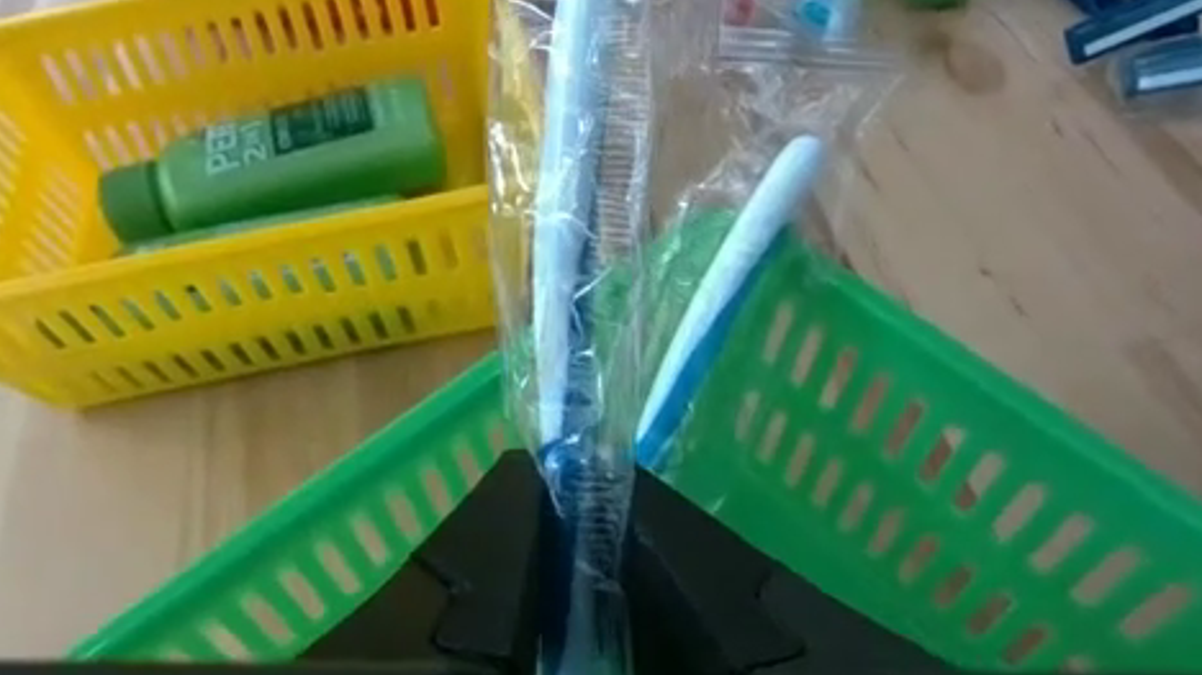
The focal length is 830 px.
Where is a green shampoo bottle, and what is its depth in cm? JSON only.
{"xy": [348, 147], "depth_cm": 22.9}
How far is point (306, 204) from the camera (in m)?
0.231
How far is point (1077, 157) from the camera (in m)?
0.229
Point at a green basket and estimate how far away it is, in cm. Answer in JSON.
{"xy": [889, 468], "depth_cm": 14.6}
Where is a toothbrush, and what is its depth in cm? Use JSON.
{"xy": [782, 191], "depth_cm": 13.6}
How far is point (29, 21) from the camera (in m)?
0.232
